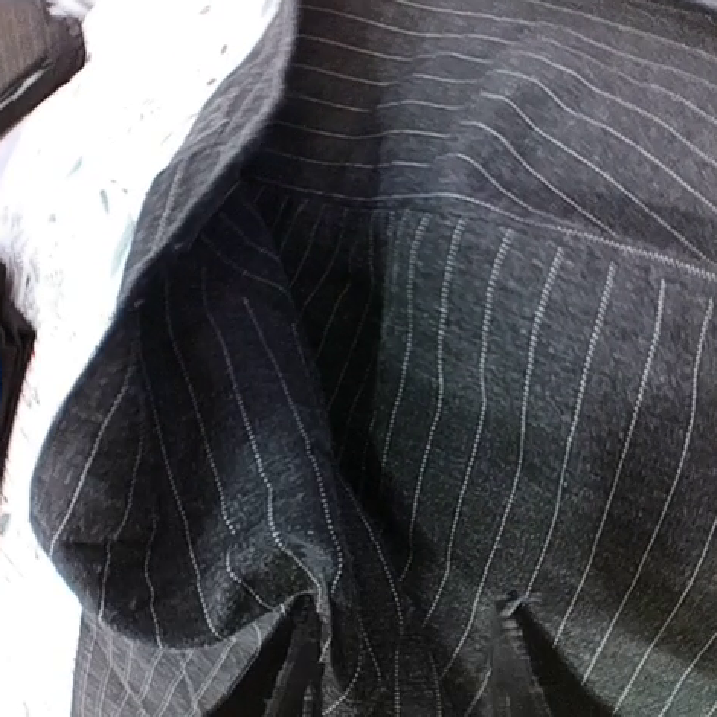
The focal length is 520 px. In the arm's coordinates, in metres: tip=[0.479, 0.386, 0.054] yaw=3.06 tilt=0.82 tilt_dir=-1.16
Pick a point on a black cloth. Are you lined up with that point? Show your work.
Black cloth: pixel (14, 336)
Where the gripper would land if lowered straight down: (467, 582)
Gap right in the picture ≈ -0.289 m
Gap up in the picture ≈ 0.110 m
Picture right, in the arm's axes = (cos(yaw), sin(yaw)) = (cos(3.06), sin(3.06)) = (-0.997, 0.082)
Picture up, in the arm's axes = (-sin(yaw), cos(yaw)) = (-0.082, -0.997)
Move = gap right · picture right + gap up · picture up = -0.289 · (-0.997, 0.082) + 0.110 · (-0.082, -0.997) = (0.279, -0.133) m
New position = tip + move = (0.479, 0.386) + (0.279, -0.133) = (0.758, 0.253) m
Distance to move = √(0.279² + (-0.133)²) = 0.309 m
Lined up (within 0.02 m)? 0.309 ≥ 0.02, so no
